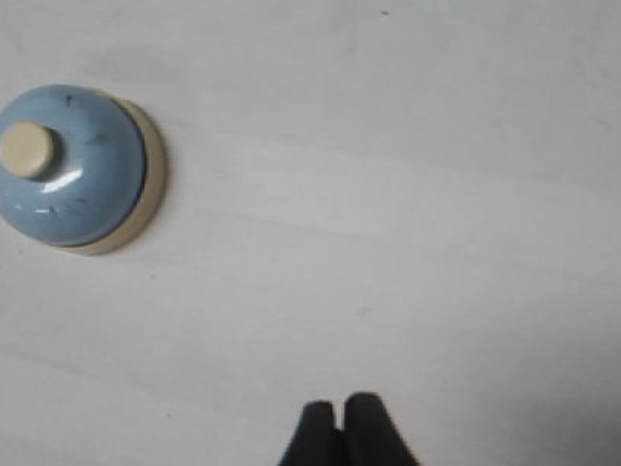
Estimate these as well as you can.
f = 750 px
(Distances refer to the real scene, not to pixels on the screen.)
The straight-line distance between the point at x=595, y=242 and the point at x=394, y=237 is 2.8 inches.
The range from the camera to the point at x=183, y=179 is 11.8 inches.
Along the camera's viewing axis, the point at x=291, y=223 is 11.4 inches out.
The point at x=291, y=223 and the point at x=183, y=179 sit about 1.9 inches from each other.
The range from the camera to the point at x=246, y=128 is 11.7 inches.
